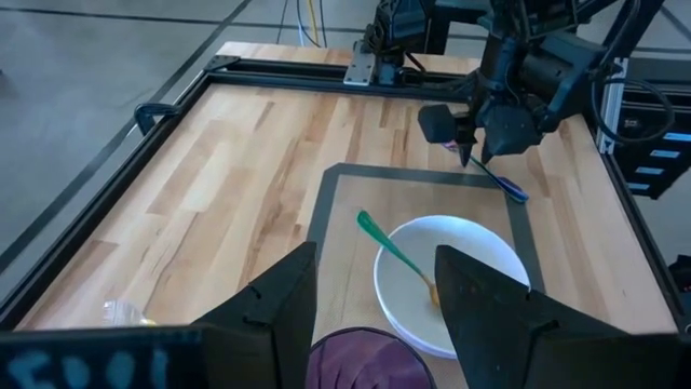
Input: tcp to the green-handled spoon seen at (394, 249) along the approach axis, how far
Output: 0.227 m
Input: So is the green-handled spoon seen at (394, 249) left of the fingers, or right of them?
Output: right
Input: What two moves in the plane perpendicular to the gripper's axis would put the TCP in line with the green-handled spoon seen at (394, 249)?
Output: right 0.037 m and down 0.118 m
